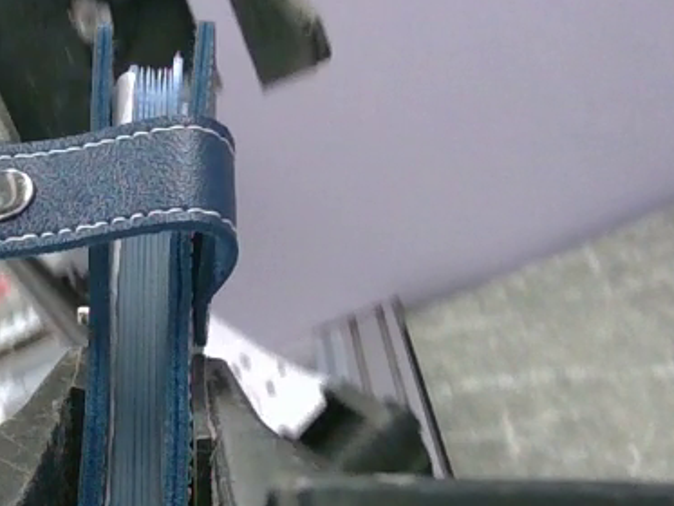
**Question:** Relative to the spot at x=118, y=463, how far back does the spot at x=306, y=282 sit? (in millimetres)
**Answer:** It's 698 millimeters deeper.

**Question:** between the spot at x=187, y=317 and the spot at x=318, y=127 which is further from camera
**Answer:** The spot at x=318, y=127, by depth.

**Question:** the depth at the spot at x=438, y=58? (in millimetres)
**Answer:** The spot at x=438, y=58 sits about 701 millimeters away.

